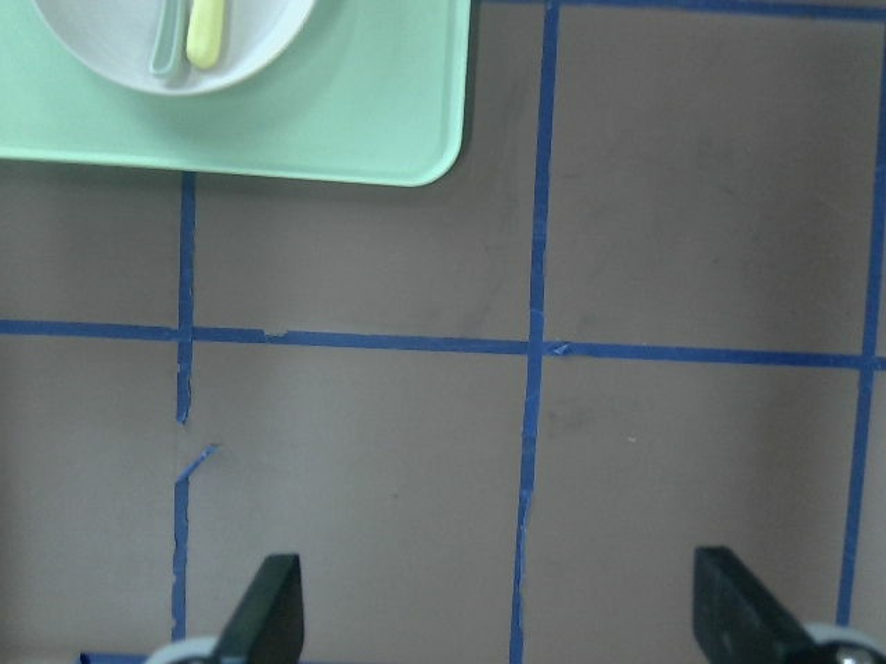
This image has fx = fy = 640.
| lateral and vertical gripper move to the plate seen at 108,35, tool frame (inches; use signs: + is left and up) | (9, 9) |
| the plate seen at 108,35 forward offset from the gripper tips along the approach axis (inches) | 11 |
